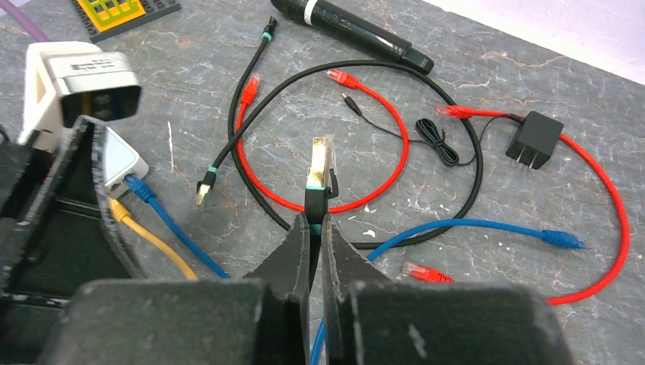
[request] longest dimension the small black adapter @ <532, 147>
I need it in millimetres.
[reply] I'd say 54 millimeters.
